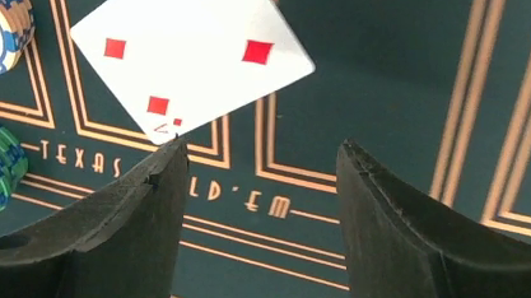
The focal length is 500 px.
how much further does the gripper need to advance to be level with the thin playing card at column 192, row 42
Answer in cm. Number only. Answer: 5.7
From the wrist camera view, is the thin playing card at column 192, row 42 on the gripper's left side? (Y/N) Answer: Y.
